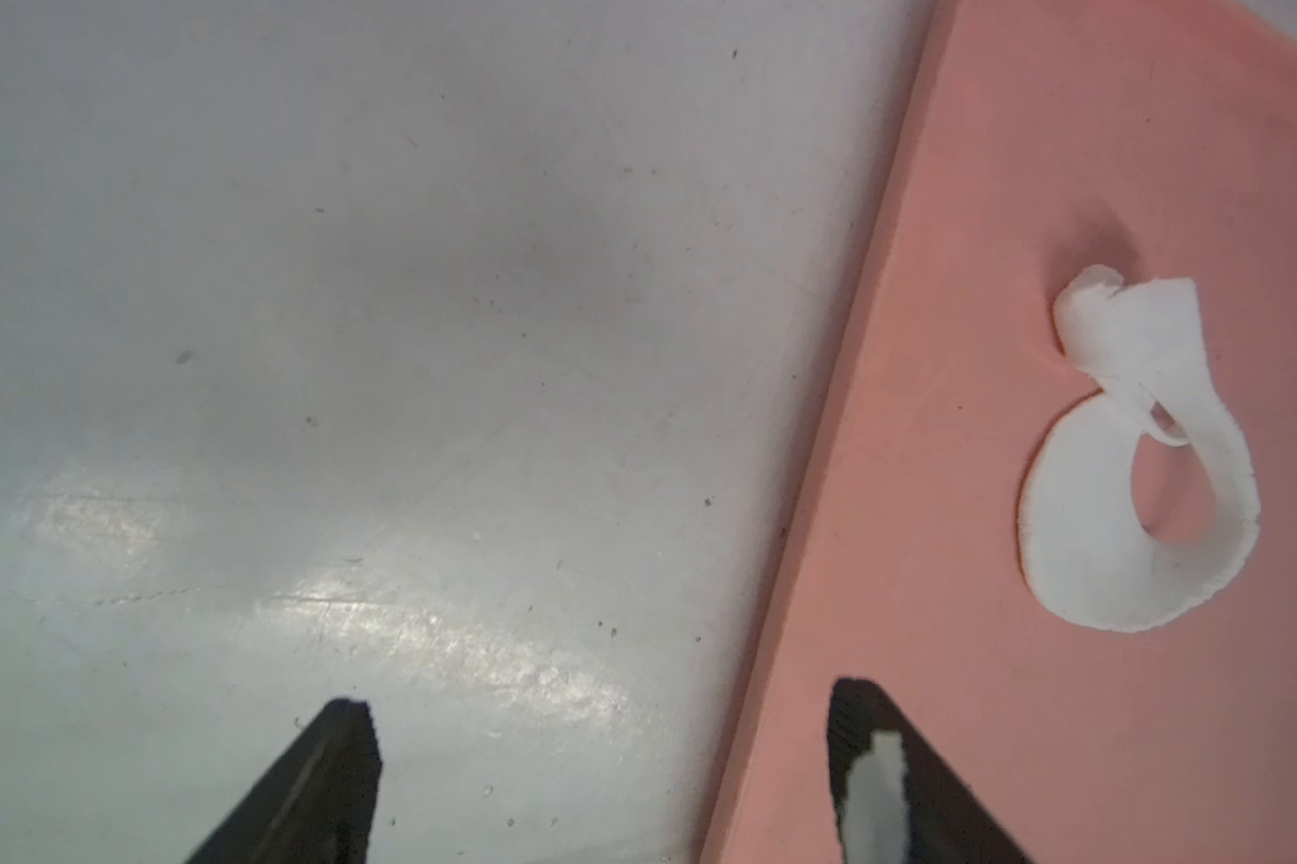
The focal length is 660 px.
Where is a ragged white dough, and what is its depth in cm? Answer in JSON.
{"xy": [1107, 578], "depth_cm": 20.0}
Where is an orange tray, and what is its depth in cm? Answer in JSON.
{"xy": [1205, 763], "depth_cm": 25.2}
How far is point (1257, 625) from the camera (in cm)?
24.7
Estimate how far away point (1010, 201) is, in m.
0.172
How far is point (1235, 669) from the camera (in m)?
0.247
